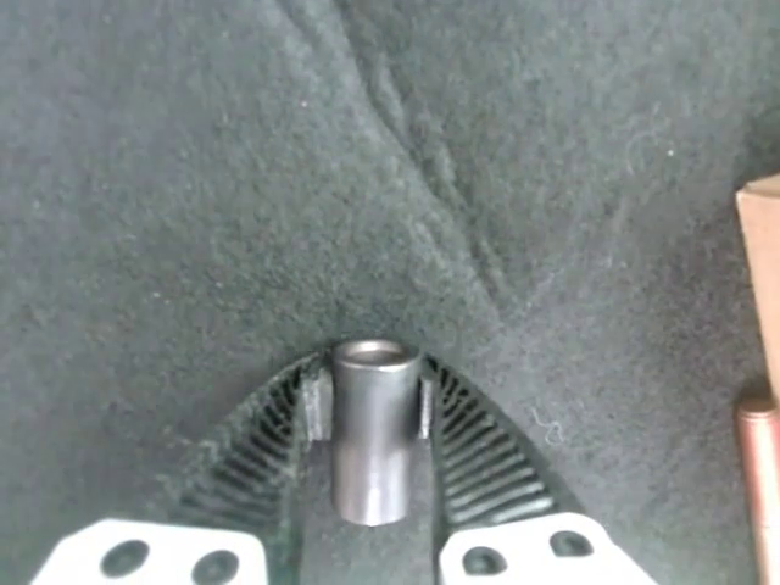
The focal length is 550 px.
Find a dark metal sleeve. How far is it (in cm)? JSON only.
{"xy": [374, 436], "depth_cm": 11.8}
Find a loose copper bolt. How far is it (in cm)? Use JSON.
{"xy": [762, 489], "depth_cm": 15.9}
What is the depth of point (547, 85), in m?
0.132
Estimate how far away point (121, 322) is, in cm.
13.9
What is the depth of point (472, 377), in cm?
14.9
